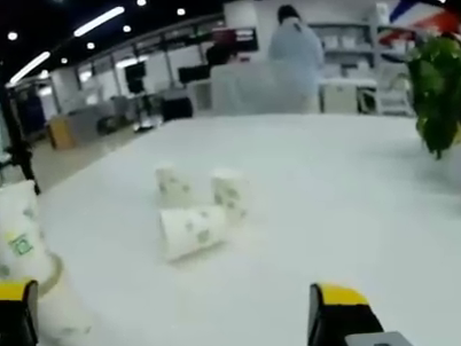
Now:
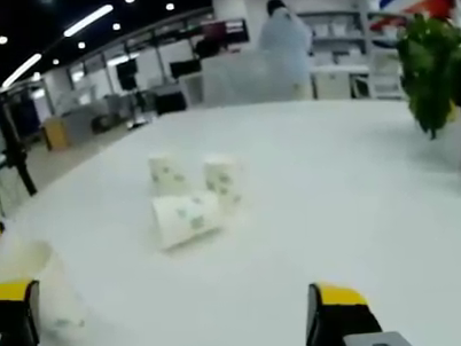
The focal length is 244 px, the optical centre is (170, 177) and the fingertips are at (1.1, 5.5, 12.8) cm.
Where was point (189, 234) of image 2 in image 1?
[195, 246]
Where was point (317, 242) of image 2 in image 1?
[320, 257]
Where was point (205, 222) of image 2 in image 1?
[211, 236]
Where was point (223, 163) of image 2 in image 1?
[231, 177]
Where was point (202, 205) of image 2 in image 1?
[209, 219]
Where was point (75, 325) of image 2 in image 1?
[80, 333]
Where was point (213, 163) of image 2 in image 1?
[222, 177]
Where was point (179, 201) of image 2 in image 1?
[186, 214]
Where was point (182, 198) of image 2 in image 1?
[189, 211]
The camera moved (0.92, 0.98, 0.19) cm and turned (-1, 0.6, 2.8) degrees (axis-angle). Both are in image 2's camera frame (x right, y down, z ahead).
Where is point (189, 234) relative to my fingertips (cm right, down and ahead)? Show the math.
Match in image 1: (195, 246)
Lens distortion: small
Without the rotation = (195, 246) rotated by (1, -0.6, -2.8) degrees = (196, 240)
Disparity in x = 196 - 189 = 7 px, too small to triangulate
Estimated depth: about 30.0 cm
Right of the camera = (x - centre x) * depth / focal length = (189 - 170) * 30.0 / 244 = 2.3 cm
Down from the camera = (y - centre y) * depth / focal length = (234 - 177) * 30.0 / 244 = 7.0 cm
From the fingertips = (right, down, depth) - fingertips = (2.3, 7.0, 30.0) - (1.1, 5.5, 12.8) = (1.2, 1.5, 17.2) cm
Between the fingers? no
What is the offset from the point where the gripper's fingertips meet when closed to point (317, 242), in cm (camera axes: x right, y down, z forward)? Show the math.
Match in image 1: (320, 257)
Lens distortion: too large to triangulate
Estimated depth: about 24.9 cm
Right of the camera: about 17.7 cm
Down from the camera: about 7.8 cm
From the fingertips = (right, down, depth) - fingertips = (17.7, 7.8, 24.9) - (1.1, 5.5, 12.8) = (16.6, 2.3, 12.1) cm
Between the fingers? no
